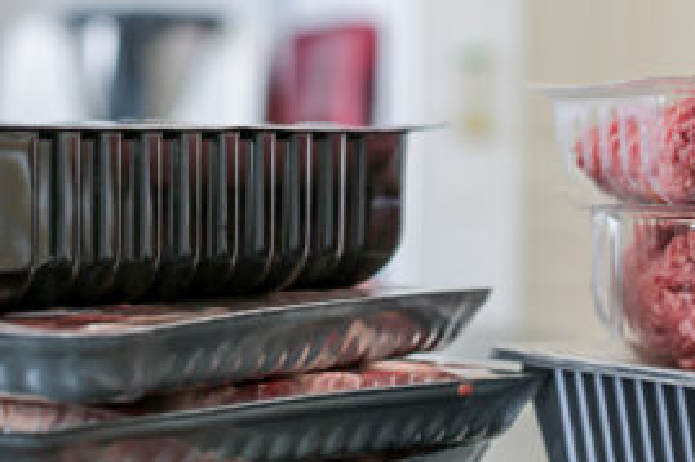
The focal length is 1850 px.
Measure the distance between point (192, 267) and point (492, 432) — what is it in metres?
0.13

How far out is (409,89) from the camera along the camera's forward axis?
249 centimetres

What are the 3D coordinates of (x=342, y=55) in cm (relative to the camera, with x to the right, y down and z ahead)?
(-1, -25, 262)

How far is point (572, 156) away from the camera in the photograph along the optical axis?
58 cm

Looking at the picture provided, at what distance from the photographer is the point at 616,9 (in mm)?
3162

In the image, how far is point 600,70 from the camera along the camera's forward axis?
318 centimetres

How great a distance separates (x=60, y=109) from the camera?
265 centimetres

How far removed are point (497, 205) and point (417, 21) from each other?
0.93 feet

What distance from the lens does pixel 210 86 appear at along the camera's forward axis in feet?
8.82

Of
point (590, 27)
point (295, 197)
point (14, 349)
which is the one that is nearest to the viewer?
point (14, 349)

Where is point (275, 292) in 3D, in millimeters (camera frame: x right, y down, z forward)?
(-21, 18, 542)

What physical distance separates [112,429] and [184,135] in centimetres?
9

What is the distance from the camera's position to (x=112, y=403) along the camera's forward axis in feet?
1.52

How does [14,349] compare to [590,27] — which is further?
[590,27]

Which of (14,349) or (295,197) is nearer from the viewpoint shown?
(14,349)

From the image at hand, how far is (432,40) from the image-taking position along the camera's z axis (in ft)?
8.18

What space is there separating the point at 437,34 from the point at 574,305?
0.86 m

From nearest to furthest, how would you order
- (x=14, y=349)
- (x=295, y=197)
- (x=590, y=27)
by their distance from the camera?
(x=14, y=349) < (x=295, y=197) < (x=590, y=27)

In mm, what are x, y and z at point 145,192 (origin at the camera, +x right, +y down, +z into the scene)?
(-53, -10, 490)

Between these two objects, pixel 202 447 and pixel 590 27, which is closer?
pixel 202 447

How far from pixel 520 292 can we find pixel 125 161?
223 centimetres

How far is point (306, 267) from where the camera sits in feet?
1.78

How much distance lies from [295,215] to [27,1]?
2.56m
